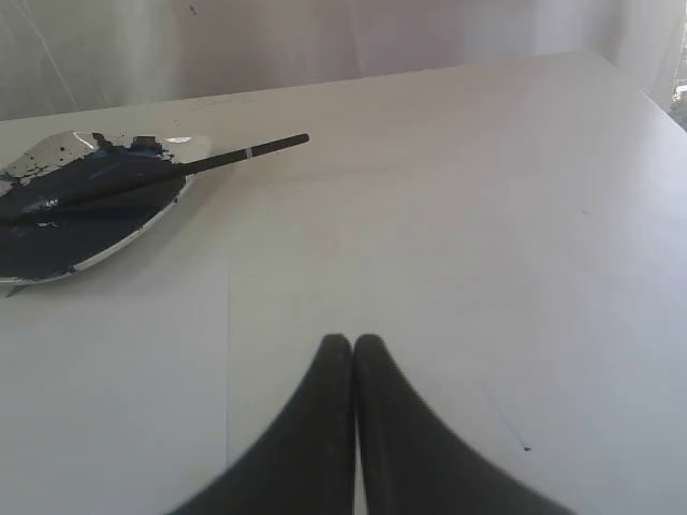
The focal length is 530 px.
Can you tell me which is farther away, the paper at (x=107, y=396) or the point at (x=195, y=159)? point at (x=195, y=159)
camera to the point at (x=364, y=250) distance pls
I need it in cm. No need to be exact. 41
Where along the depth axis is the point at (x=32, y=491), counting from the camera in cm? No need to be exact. 27
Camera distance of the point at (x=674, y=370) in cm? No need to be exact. 29
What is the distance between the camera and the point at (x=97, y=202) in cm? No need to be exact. 51
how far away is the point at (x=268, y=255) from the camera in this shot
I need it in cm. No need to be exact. 42
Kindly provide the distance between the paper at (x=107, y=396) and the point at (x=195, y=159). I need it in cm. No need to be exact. 29
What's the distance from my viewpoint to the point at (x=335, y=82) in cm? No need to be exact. 75
